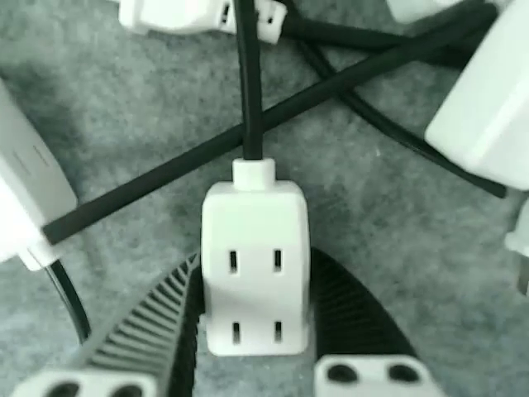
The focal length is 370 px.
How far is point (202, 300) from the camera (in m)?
0.106
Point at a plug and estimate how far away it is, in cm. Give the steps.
Location: (256, 244)
Edges: (255, 161), (255, 355)
Span in pixels = 355 - 161 = 194 px
Actual span ~ 5.4 cm
Distance = focal length * actual span / span in pixels = 370 * 5.4 / 194 = 10.3 cm
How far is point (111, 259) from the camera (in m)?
0.119
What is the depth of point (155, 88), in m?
0.105
